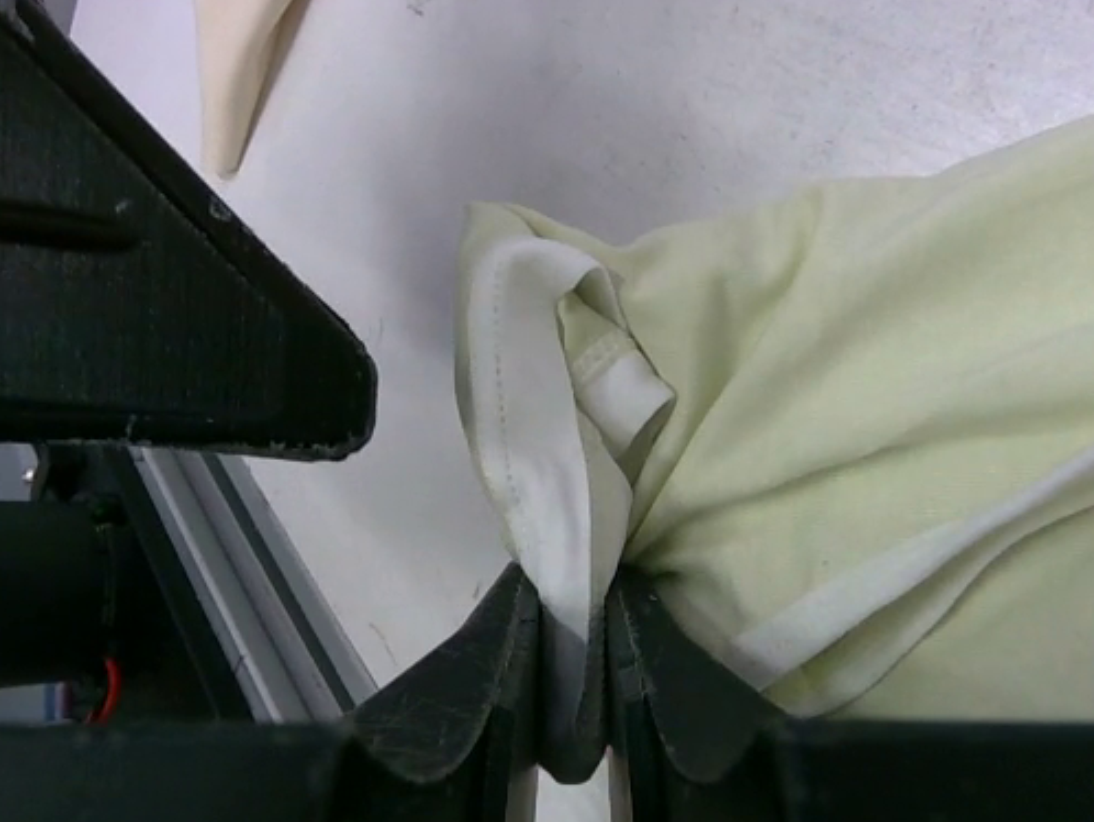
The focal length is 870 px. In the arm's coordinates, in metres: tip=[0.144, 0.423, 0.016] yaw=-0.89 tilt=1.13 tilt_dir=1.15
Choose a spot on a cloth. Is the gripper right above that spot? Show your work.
Cloth: at (912, 418)
Spot straight below the gripper: (608, 567)
Error right in the picture ~ 0.060 m
Error up in the picture ~ 0.022 m
Picture right, in the arm's axes = (cos(yaw), sin(yaw)) = (cos(-0.89), sin(-0.89)) = (0.629, -0.777)
Picture up, in the arm's axes = (-sin(yaw), cos(yaw)) = (0.777, 0.629)
Move = error right * picture right + error up * picture up = 0.060 * (0.629, -0.777) + 0.022 * (0.777, 0.629) = (0.055, -0.033) m
New position = tip + move = (0.144, 0.423) + (0.055, -0.033) = (0.199, 0.390) m
Length of the move = sqrt(0.055**2 + (-0.033)**2) = 0.064 m
Lined up (within 0.02 m)? 0.064 >= 0.02, so no
